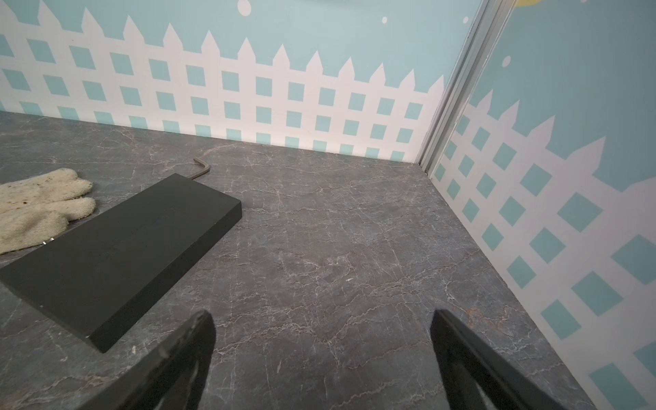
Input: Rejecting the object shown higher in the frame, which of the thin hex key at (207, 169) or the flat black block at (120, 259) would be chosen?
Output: The flat black block.
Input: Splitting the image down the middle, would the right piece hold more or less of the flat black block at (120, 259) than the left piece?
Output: Less.
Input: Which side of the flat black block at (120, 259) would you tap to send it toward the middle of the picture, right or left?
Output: Left.
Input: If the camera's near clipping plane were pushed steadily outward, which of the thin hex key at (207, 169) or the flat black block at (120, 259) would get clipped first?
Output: The flat black block.
